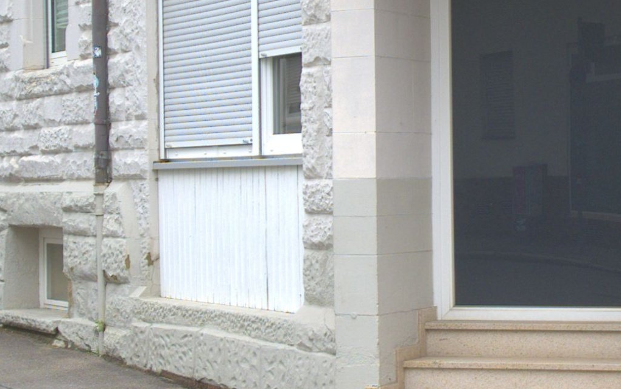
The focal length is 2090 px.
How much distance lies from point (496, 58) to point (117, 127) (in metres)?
3.93

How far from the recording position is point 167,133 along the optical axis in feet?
44.7

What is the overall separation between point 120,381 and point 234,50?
2.27 metres

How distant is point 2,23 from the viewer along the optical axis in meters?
16.9

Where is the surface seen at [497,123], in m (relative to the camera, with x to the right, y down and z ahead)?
(0.99, -0.37, 10.99)

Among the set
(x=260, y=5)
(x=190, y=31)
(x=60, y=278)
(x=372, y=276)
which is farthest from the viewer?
(x=60, y=278)

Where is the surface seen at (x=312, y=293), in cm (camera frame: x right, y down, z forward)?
(1, 56, 1183)

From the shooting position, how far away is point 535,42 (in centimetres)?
1094

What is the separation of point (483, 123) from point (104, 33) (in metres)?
4.40

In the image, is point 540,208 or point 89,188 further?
point 89,188

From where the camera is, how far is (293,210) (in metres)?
12.1

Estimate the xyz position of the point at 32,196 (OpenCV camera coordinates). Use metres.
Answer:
(-2.14, 0.01, 16.03)

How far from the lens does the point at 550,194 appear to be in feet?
35.8

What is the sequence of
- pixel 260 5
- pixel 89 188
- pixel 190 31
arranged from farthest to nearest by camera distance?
pixel 89 188 → pixel 190 31 → pixel 260 5

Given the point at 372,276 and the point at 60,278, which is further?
the point at 60,278

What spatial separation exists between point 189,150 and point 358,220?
310 cm

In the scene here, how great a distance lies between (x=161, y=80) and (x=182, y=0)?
1.75 ft

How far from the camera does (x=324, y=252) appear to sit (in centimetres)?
1144

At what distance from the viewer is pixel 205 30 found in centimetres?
1324

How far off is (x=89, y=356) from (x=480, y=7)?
4.98 meters

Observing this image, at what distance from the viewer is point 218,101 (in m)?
13.1

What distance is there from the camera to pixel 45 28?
631 inches

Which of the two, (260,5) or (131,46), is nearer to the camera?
(260,5)
